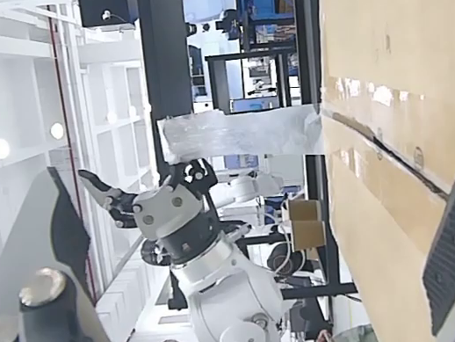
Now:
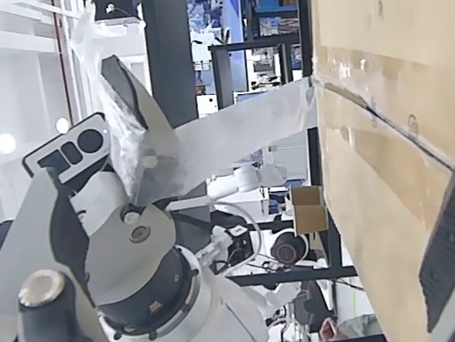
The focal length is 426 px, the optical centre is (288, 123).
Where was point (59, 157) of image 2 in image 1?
hidden
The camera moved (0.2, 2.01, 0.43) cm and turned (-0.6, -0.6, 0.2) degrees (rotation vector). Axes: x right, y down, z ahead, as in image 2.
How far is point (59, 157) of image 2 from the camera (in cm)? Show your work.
In image 1: hidden, so can't triangulate
Estimated depth ≈ 28.5 cm
